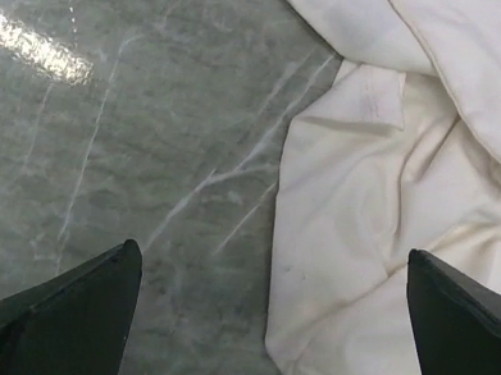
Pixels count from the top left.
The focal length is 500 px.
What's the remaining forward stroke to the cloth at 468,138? 12.5 centimetres.
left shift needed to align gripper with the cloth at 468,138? No.
